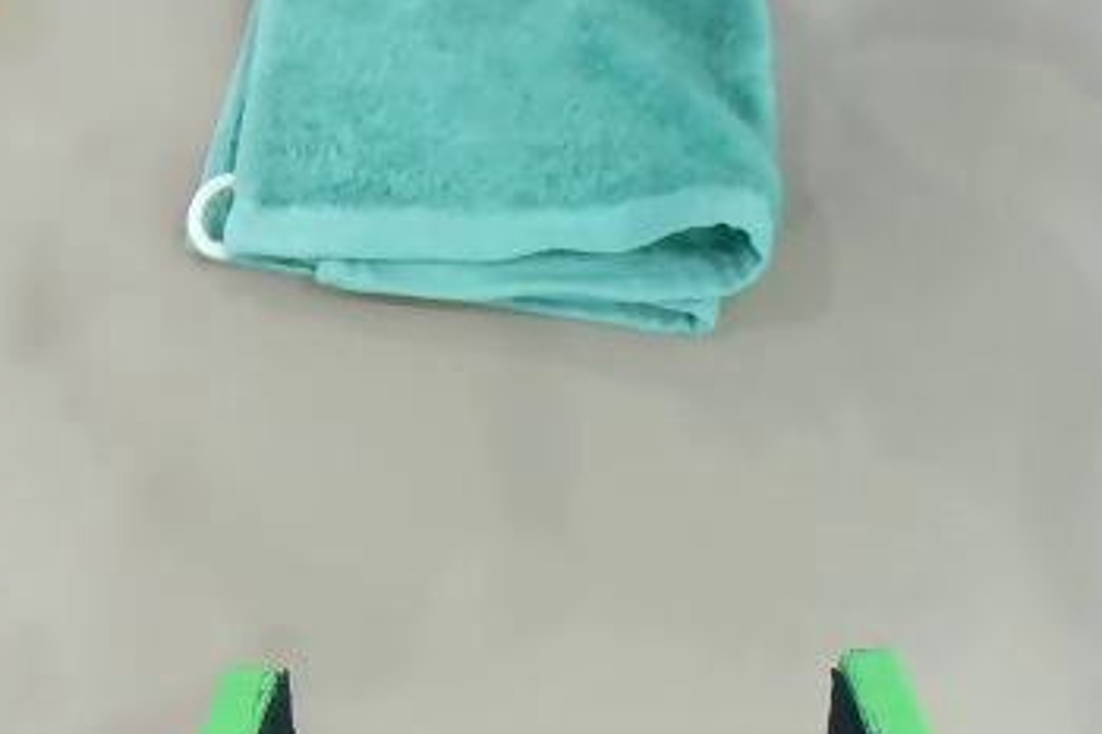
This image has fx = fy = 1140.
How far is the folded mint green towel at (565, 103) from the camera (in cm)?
41.2
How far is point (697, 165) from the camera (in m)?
0.381
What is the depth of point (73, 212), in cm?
38.4
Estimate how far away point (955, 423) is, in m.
0.392
